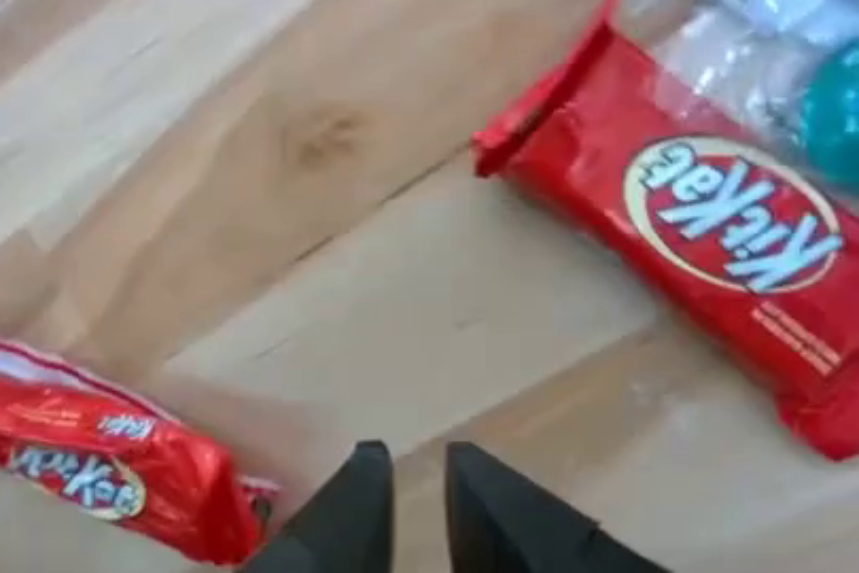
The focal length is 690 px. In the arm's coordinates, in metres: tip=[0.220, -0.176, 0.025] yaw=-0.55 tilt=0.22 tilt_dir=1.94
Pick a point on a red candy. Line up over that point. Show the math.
Red candy: pixel (847, 321)
Spot straight below the gripper: (432, 417)
Offset right in the image ≈ 0.066 m
Offset up in the image ≈ 0.023 m
Image right, in the arm's axes = (cos(yaw), sin(yaw)) = (cos(-0.55), sin(-0.55)) = (0.853, -0.523)
Image up, in the arm's axes = (-sin(yaw), cos(yaw)) = (0.523, 0.853)
Move = offset right × image right + offset up × image up = 0.066 × (0.853, -0.523) + 0.023 × (0.523, 0.853) = (0.068, -0.015) m
Goal = tip + move = (0.220, -0.176) + (0.068, -0.015) = (0.288, -0.191) m
Length of the move = √(0.068² + (-0.015)²) = 0.070 m
Already lined up (within 0.02 m)? 0.070 ≥ 0.02, so no
